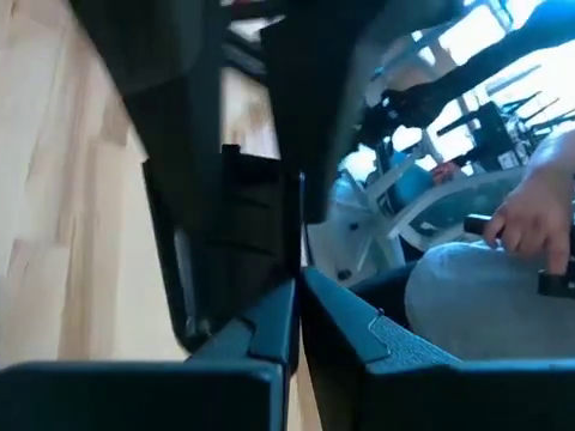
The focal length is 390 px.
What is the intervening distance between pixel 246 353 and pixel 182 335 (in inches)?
2.82

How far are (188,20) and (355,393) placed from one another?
79 mm

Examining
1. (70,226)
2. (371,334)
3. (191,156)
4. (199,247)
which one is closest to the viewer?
(371,334)

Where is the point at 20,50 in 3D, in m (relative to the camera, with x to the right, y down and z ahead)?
(-0.269, -0.166, 0.372)

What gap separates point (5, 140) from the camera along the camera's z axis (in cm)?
32.8

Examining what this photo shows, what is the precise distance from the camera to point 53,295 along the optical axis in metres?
0.311

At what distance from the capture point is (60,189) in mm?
350

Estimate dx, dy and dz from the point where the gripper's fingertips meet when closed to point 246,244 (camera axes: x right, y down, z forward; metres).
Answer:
(-0.015, -0.011, 0.003)

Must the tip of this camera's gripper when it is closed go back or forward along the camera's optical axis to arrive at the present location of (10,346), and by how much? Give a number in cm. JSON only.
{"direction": "forward", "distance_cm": 16.3}

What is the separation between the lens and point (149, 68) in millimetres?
90

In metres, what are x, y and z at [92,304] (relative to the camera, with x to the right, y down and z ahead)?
(-0.174, 0.080, 0.333)

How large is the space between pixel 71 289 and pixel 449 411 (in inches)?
13.92

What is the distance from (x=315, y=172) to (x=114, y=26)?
0.239 ft

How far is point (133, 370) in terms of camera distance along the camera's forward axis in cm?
3.4

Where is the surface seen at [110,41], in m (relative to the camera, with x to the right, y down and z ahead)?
(-0.044, -0.043, 0.093)

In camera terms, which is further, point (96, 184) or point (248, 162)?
point (96, 184)

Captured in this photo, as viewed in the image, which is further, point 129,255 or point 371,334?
point 129,255

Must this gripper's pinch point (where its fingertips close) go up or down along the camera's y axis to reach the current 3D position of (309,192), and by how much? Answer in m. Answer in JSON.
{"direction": "up", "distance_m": 0.028}

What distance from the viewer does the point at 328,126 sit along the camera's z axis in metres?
0.127

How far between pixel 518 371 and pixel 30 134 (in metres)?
0.417

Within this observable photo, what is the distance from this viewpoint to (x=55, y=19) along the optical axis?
1.377 ft

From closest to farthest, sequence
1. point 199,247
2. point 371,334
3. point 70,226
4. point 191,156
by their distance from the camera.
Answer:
point 371,334 < point 191,156 < point 199,247 < point 70,226

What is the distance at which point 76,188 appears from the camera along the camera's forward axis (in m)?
0.363

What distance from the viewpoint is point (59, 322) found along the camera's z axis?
0.306 meters

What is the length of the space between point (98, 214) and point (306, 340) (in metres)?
0.338

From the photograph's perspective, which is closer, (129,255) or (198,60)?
(198,60)

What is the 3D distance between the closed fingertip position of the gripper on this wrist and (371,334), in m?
0.044
